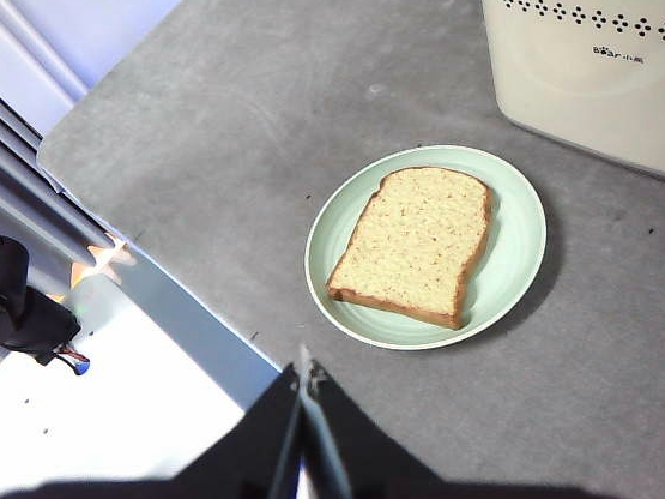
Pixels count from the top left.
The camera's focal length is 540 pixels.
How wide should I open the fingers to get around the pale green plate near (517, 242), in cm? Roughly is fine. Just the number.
20
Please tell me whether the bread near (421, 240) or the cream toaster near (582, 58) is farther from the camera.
bread
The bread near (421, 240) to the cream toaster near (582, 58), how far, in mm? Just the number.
169
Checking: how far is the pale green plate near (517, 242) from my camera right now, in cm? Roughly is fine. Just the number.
43
